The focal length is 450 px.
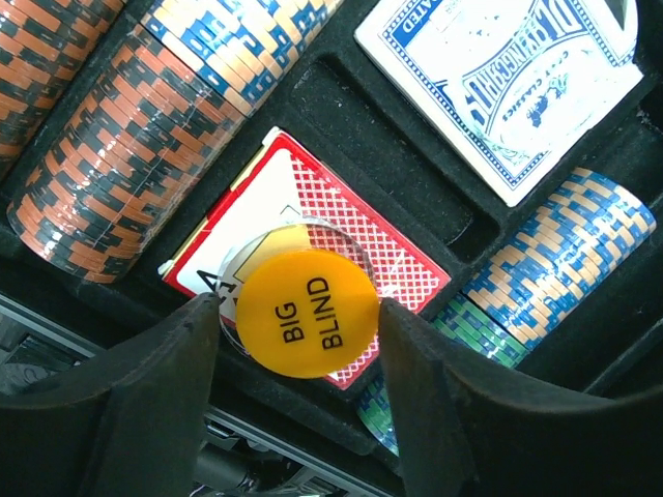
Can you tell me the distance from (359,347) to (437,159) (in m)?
0.076

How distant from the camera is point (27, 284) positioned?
0.403 feet

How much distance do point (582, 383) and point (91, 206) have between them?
22.5cm

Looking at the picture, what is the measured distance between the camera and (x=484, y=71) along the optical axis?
15.4 cm

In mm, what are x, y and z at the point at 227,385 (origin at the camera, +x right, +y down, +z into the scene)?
(-37, 49, 157)

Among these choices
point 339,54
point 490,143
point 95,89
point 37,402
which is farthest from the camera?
point 490,143

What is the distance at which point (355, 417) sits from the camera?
0.619ft

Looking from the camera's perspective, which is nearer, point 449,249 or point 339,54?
point 339,54

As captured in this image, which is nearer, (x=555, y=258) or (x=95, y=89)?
(x=95, y=89)

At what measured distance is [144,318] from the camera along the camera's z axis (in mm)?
140

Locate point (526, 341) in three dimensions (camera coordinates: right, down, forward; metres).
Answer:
(0.076, 0.036, 0.178)

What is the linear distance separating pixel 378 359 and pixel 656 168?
145 millimetres

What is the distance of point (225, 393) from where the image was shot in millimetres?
154

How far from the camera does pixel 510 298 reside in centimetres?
17.6

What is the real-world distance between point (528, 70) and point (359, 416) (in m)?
0.147

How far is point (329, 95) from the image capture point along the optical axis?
162mm

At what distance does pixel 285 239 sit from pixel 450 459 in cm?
9.2

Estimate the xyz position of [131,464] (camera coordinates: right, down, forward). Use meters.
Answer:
(-0.035, 0.037, 0.074)

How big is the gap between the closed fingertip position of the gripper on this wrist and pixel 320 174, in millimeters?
45

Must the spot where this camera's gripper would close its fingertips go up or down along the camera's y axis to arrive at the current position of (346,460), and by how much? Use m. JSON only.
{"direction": "down", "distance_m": 0.067}

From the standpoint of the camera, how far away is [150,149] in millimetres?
117

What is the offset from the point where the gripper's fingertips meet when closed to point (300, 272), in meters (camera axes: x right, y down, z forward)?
(0.002, -0.011, -0.005)

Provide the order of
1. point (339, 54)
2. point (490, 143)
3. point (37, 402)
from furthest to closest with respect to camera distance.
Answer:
1. point (490, 143)
2. point (339, 54)
3. point (37, 402)

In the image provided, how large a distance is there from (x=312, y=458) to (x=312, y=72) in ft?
0.466

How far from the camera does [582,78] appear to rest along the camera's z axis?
0.536 ft

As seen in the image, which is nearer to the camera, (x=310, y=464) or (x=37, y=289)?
(x=37, y=289)

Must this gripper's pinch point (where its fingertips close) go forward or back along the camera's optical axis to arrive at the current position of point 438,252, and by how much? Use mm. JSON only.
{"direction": "forward", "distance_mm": 32}
